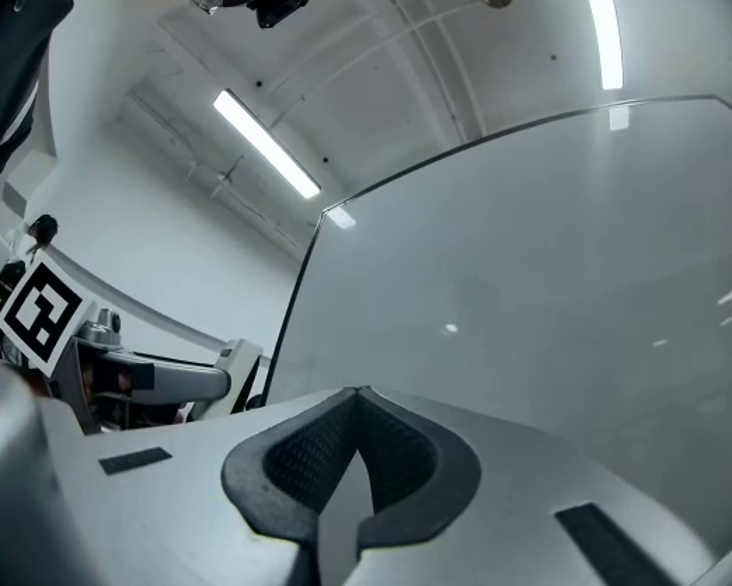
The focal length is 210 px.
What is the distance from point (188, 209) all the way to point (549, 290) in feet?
10.304

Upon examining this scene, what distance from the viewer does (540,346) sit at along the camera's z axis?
17.9 cm

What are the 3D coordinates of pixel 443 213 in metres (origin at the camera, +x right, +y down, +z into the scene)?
(0.135, -0.137, 0.340)

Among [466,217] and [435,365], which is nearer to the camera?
[435,365]

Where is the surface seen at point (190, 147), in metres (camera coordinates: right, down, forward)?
(-2.134, -1.715, 1.774)

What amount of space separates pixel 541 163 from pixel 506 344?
314 mm

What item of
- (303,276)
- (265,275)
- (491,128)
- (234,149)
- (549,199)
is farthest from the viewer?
(265,275)

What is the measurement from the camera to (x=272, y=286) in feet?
9.487

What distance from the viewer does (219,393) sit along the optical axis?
5.84 inches

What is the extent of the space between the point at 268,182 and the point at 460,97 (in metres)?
2.367

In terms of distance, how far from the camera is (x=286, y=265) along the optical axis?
124.35 inches

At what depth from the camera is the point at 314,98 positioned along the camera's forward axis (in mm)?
1563

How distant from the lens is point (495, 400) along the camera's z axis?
184 mm

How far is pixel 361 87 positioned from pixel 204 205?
2.296 meters

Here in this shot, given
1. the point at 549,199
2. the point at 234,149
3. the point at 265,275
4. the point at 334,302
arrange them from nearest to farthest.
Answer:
the point at 549,199 → the point at 334,302 → the point at 234,149 → the point at 265,275

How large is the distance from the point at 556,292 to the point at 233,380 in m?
0.336

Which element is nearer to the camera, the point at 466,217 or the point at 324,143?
the point at 466,217

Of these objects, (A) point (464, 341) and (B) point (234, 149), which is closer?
(A) point (464, 341)

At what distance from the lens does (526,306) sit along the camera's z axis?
0.669 ft

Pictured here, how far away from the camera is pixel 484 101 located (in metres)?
1.420

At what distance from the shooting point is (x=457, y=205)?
330 mm

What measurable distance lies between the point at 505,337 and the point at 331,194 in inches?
109.39

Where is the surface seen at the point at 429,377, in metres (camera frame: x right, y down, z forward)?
(0.075, 0.100, 0.236)
